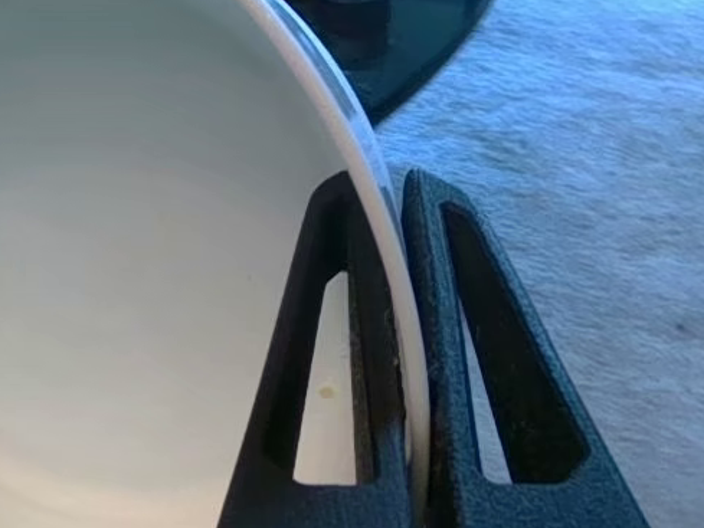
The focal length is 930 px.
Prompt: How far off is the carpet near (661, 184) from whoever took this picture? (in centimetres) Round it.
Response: Around 113 cm

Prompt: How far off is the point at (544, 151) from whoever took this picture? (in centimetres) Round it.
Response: Around 116 cm

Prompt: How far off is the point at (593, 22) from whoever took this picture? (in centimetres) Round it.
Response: Around 133 cm

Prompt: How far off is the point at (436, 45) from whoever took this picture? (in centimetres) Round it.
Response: Around 60 cm

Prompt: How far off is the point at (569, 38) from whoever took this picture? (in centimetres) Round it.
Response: Around 130 cm

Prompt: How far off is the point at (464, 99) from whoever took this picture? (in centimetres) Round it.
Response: Around 122 cm

